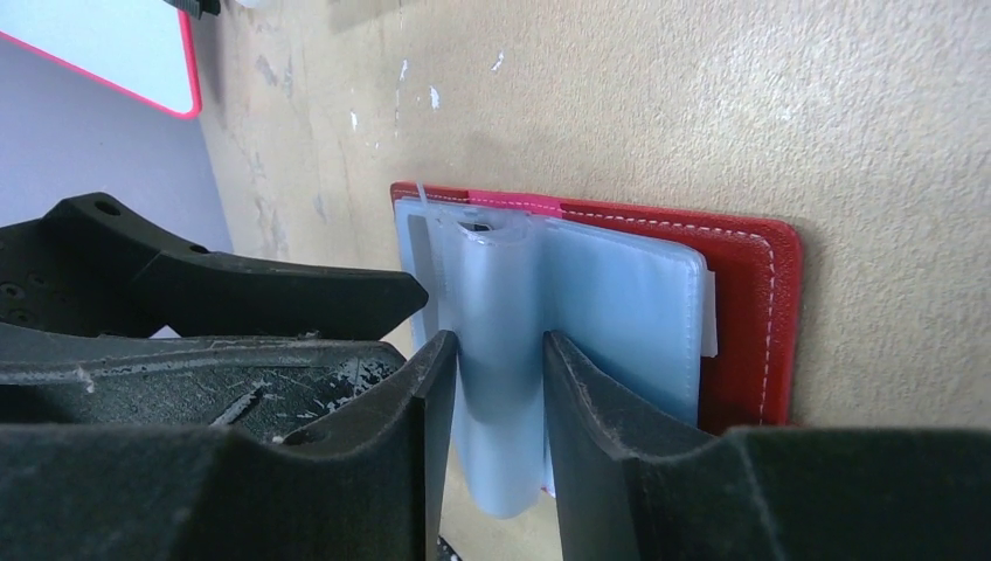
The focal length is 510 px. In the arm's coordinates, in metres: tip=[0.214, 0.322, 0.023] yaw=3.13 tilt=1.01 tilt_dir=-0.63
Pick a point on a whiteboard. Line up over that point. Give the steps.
Whiteboard: pixel (122, 40)
Spot straight below the gripper: (499, 340)
Error right in the picture ≈ -0.395 m
Error up in the picture ≈ 0.102 m
Picture right, in the arm's axes = (cos(yaw), sin(yaw)) = (cos(3.13), sin(3.13)) = (-1.000, 0.012)
Picture up, in the arm's axes = (-sin(yaw), cos(yaw)) = (-0.012, -1.000)
Move = error right × picture right + error up × picture up = -0.395 × (-1.000, 0.012) + 0.102 × (-0.012, -1.000) = (0.394, -0.107) m
Target = tip + move = (0.214, 0.322) + (0.394, -0.107) = (0.608, 0.215) m
Length of the move = √(0.394² + (-0.107)²) = 0.408 m
Lined up already (within 0.02 m)? 0.408 ≥ 0.02, so no
